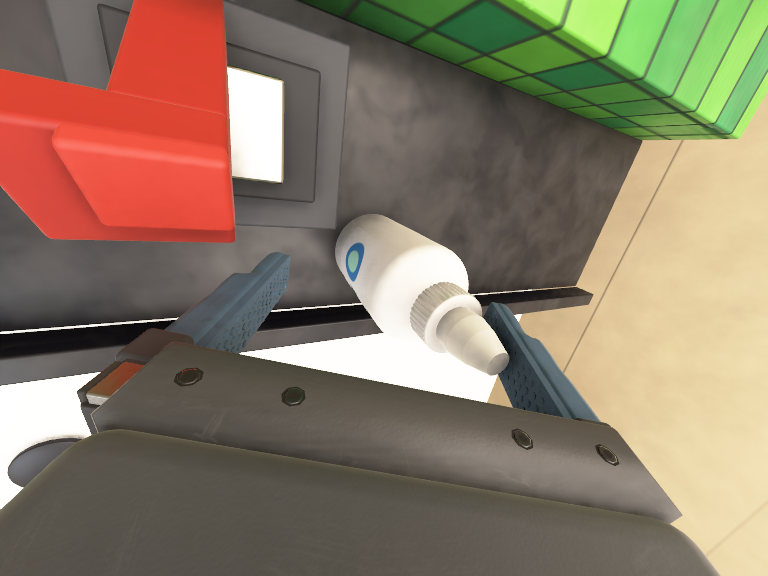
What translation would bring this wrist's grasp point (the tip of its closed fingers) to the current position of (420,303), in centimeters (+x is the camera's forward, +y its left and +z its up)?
(-0.6, -1.6, -0.5)

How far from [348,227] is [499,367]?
0.16 meters

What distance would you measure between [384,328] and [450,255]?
2.34 inches

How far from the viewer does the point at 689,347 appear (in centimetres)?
90.7

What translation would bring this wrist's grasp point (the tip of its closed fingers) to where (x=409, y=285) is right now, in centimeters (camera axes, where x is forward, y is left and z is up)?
(0.0, -1.1, 0.5)

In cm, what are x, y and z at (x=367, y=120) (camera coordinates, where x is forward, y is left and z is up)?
(21.6, 1.3, 13.2)

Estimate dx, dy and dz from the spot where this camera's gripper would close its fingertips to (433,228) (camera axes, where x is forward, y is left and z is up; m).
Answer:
(0.135, -0.049, 0.066)

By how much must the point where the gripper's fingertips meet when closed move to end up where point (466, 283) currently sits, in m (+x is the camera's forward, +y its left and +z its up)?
(0.020, -0.049, 0.006)

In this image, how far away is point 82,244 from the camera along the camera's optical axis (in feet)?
0.57

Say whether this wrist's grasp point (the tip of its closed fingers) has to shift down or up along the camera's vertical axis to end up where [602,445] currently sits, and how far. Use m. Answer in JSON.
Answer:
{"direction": "down", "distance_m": 0.033}

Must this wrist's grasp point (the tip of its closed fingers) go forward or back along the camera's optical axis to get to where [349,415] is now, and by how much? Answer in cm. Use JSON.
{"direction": "back", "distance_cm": 9.7}

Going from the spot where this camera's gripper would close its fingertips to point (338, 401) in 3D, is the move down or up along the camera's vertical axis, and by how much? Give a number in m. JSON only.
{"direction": "down", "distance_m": 0.020}

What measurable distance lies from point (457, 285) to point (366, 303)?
2.30 inches

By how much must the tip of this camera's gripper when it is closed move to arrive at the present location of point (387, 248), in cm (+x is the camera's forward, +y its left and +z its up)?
(1.9, 0.1, 2.8)

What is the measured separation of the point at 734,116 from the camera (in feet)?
0.92

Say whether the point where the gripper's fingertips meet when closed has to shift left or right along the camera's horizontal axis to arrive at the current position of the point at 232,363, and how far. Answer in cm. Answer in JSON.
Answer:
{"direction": "left", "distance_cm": 3.6}

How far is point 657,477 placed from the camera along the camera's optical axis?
39.19 inches

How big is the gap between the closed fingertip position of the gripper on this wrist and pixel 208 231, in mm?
89

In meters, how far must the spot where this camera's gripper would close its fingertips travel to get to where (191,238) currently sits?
0.09

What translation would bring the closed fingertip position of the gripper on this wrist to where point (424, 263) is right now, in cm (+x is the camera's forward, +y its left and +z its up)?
(0.2, -2.0, 1.7)
